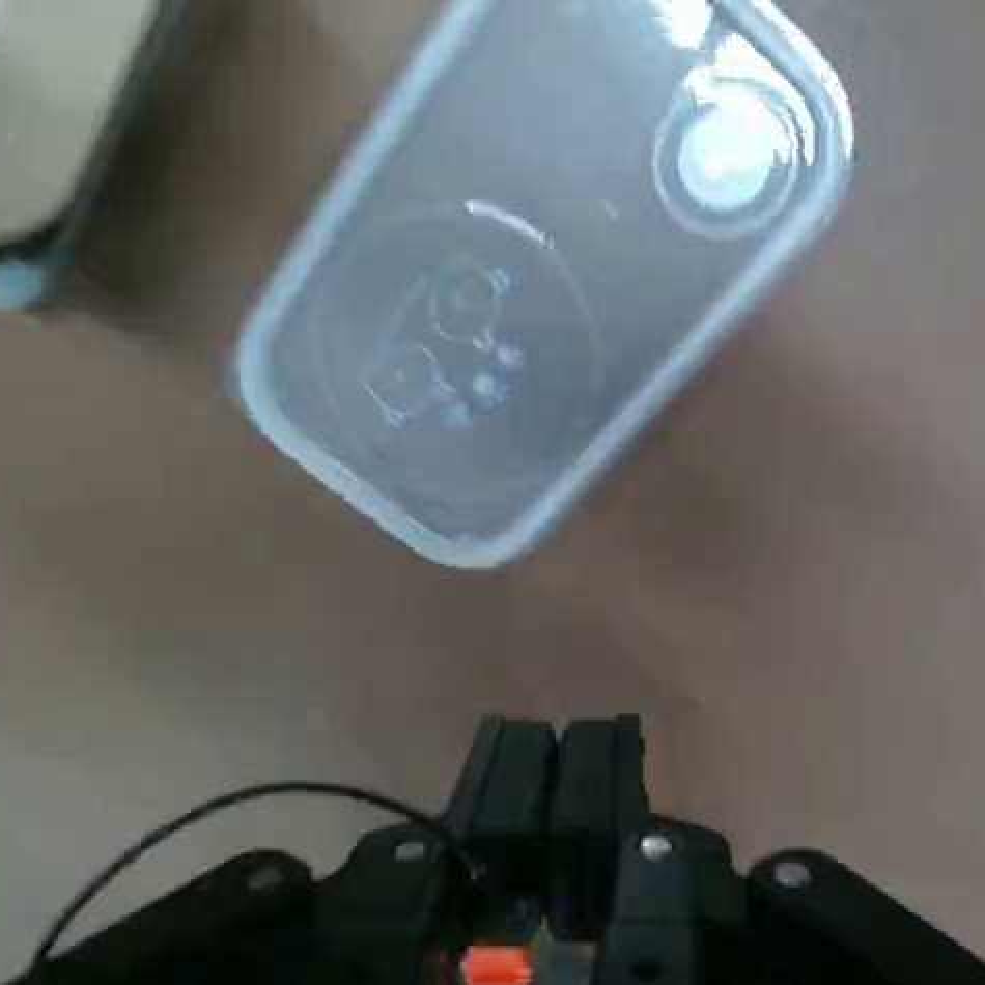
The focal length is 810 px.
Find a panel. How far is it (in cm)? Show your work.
Pixel: (544, 289)
Edge pixels: (386, 97), (690, 376)
Size in the image = sqrt((690 - 386)^2 + (376 - 97)^2) = 413 px
Real size ≈ 11.8 cm
Depth = focal length * real size / size in the image = 810 * 11.8 / 413 = 23.1 cm
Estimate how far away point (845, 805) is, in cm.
30.6
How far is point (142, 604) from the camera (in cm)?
29.7
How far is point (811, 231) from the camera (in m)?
0.23
